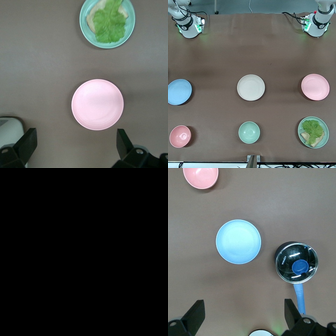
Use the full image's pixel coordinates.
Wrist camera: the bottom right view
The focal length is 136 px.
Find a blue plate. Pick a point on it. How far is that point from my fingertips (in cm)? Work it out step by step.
Where the fingertips would meet: at (244, 301), depth ≈ 16.4 cm
Blue plate: at (238, 241), depth ≈ 61.5 cm
Forward = object depth - fingertip depth = 61.5 - 16.4 = 45.1 cm
Right of the fingertips ≈ -5.7 cm
Down from the fingertips ≈ -10.9 cm
Total distance = √(forward² + right² + down²) = √(45.1² + (-5.7)² + (-10.9)²) = 46.7 cm
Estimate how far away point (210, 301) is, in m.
0.678
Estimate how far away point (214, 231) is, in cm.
61.3
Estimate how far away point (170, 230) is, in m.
0.616
